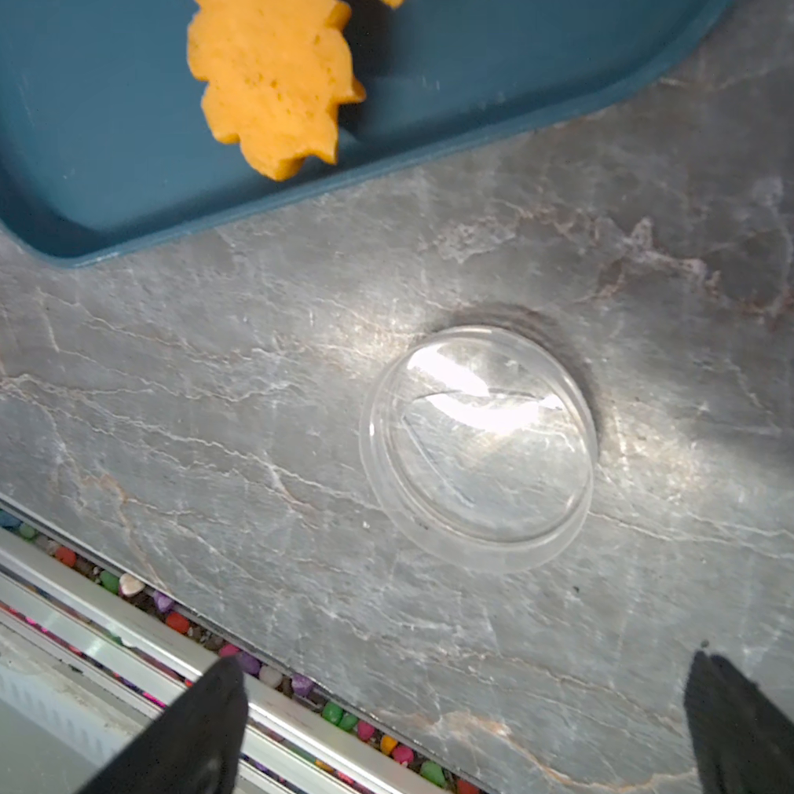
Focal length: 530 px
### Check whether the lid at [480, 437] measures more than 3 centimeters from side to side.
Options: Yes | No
Yes

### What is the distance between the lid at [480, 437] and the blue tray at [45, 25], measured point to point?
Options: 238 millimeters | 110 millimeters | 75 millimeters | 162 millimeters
162 millimeters

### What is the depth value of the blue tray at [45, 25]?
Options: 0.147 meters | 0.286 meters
0.147 meters

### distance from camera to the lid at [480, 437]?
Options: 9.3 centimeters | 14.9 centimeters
14.9 centimeters

